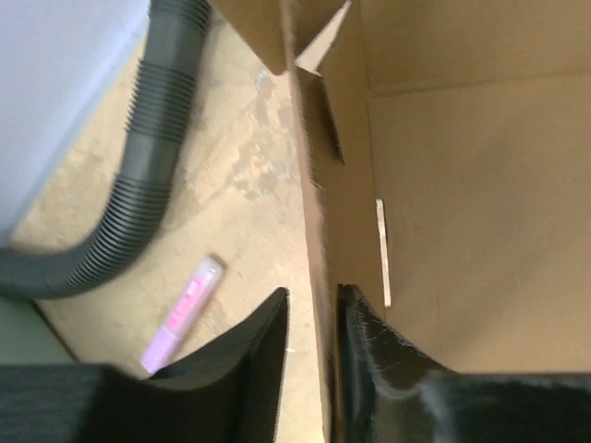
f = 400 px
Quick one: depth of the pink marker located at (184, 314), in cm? Approx. 35.4 centimeters
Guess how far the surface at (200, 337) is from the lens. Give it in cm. Approx. 36.3 centimeters
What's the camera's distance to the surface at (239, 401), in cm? Approx. 6.5 centimeters
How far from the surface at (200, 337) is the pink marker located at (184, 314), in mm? Approx. 28 millimeters
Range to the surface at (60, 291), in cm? Approx. 40.5 centimeters
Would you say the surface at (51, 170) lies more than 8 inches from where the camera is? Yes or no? Yes
